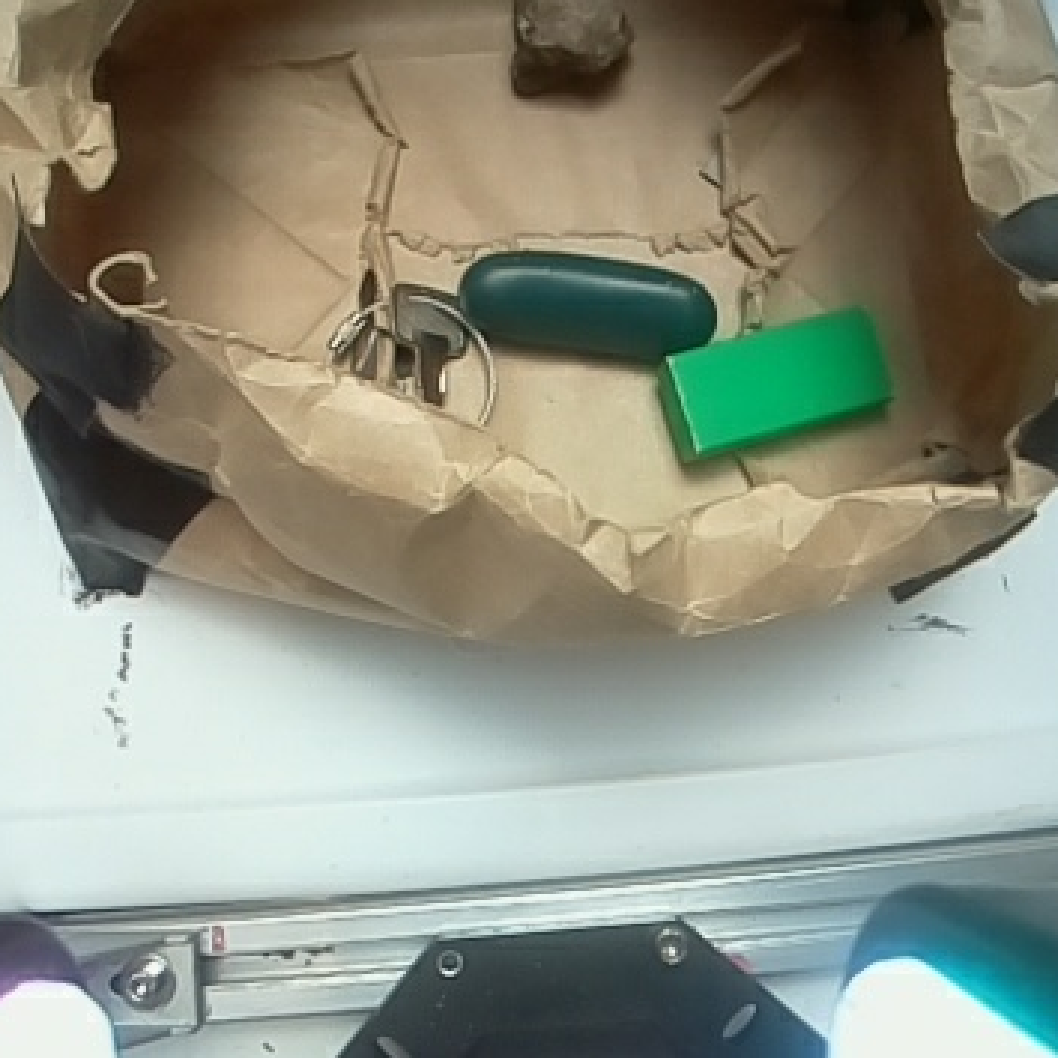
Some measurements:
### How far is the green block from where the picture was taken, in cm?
27.6 centimetres

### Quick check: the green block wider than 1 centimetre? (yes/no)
yes

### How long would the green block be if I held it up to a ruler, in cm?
6.4 centimetres

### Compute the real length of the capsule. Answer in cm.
7.4 centimetres

